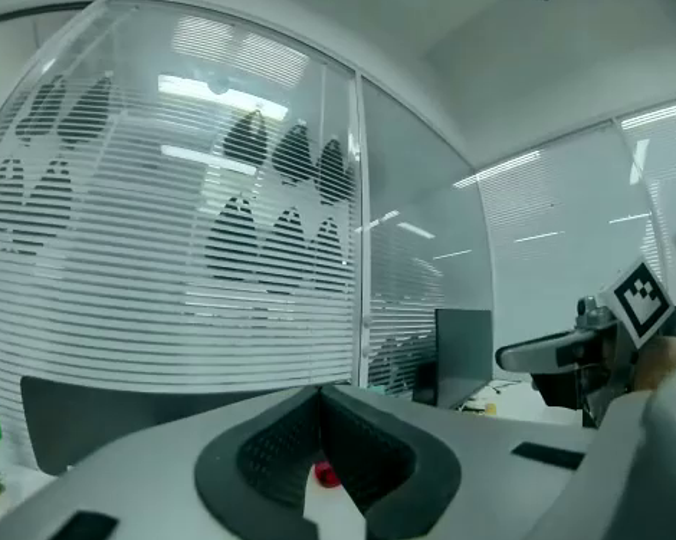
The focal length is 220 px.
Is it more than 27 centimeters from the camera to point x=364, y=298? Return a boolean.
True
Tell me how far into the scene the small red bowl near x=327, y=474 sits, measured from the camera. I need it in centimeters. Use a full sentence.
Looking through the camera, the small red bowl near x=327, y=474 is about 42 centimeters away.
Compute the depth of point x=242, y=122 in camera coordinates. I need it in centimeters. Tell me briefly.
The distance between the lens and point x=242, y=122 is 56 centimeters.
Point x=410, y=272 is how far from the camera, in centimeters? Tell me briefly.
Point x=410, y=272 lies at roughly 88 centimeters from the camera.
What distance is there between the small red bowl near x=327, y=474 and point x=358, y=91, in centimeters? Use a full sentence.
The actual distance between the small red bowl near x=327, y=474 and point x=358, y=91 is close to 142 centimeters.
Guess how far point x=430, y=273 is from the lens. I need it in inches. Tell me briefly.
The depth of point x=430, y=273 is 38 inches.
